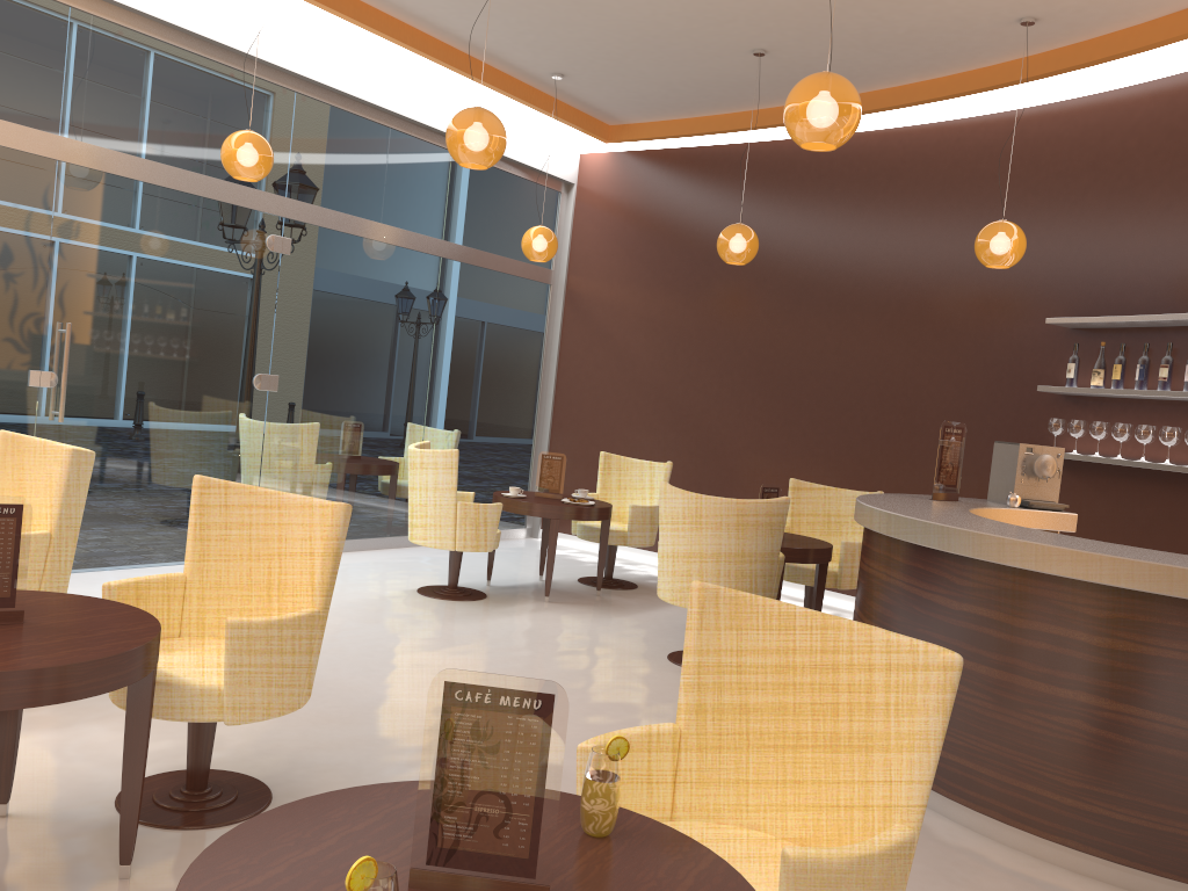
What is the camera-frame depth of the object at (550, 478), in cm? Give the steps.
Opposite edges: (554, 453), (550, 494)
True size parallel to the image plane ≈ 30.7 cm
Size in the image = √((554 - 550)² + (494 - 453)²) = 41 px
Focal length ≈ 1030 px
Distance = focal length × true size / size in the image = 1030 × 30.7 / 41 = 771.2 cm
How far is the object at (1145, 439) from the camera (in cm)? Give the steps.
Opposite edges: (1146, 424), (1141, 461)
True size parallel to the image plane ≈ 22.5 cm
Size in the image = √((1146 - 1141)² + (461 - 424)²) = 37 px
Distance = focal length × true size / size in the image = 1030 × 22.5 / 37 = 626.4 cm
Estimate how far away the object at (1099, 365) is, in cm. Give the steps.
Opposite edges: (1101, 341), (1100, 388)
True size parallel to the image plane ≈ 30.0 cm
Size in the image = √((1101 - 1100)² + (388 - 341)²) = 47 px
Distance = focal length × true size / size in the image = 1030 × 30.0 / 47 = 657.4 cm
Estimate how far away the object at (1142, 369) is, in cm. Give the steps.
Opposite edges: (1145, 343), (1139, 390)
True size parallel to the image plane ≈ 28.6 cm
Size in the image = √((1145 - 1139)² + (390 - 343)²) = 47 px
Distance = focal length × true size / size in the image = 1030 × 28.6 / 47 = 626.8 cm
